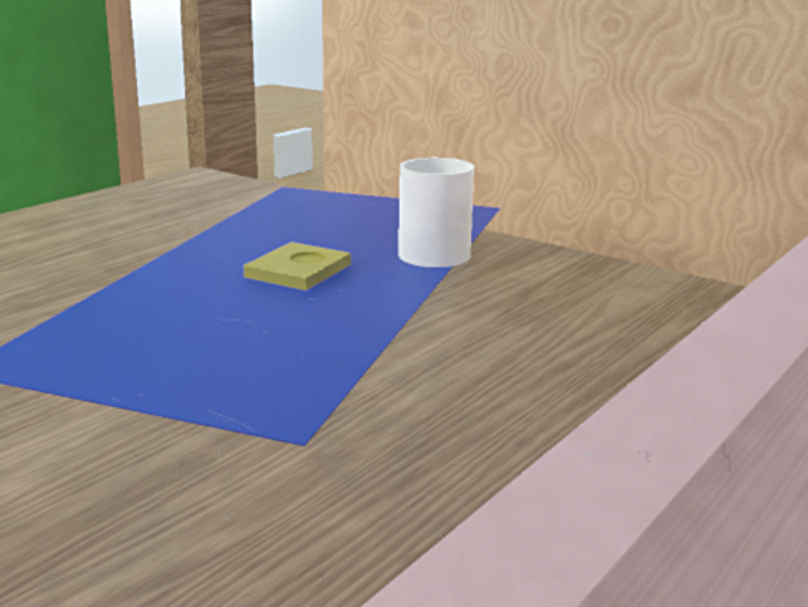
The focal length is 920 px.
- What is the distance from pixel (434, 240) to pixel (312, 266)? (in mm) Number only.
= 121
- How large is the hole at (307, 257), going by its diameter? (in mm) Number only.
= 35
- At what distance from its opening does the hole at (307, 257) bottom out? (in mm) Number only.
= 4
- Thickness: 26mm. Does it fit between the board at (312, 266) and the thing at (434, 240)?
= Yes
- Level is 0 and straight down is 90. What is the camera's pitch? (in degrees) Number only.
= 22
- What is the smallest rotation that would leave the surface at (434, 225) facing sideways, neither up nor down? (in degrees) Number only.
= 0
